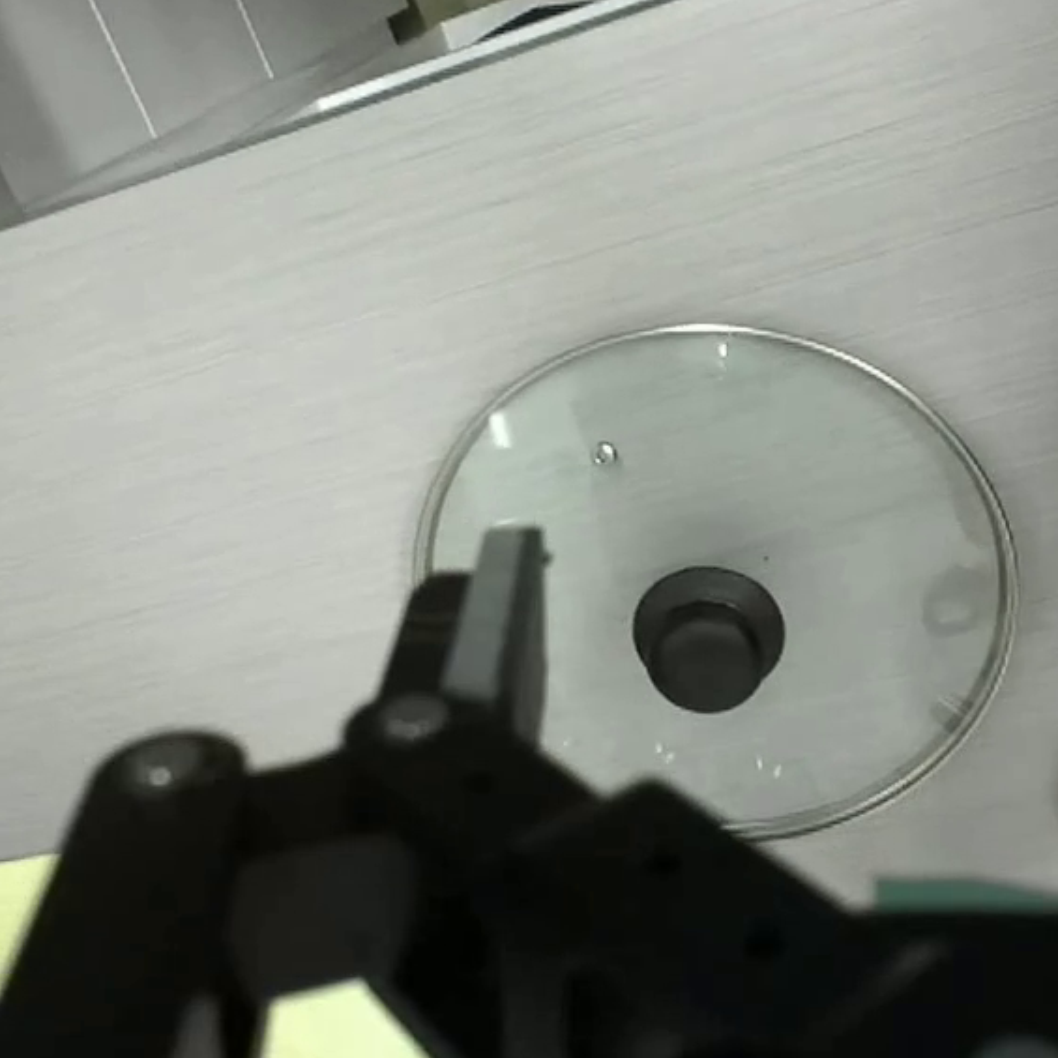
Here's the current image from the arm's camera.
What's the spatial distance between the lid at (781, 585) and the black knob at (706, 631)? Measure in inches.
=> 2.8 in
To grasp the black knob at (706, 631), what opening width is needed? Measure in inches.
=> 2.2 in
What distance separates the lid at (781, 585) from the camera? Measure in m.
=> 0.575 m
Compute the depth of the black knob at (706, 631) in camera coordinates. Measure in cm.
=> 51.4 cm
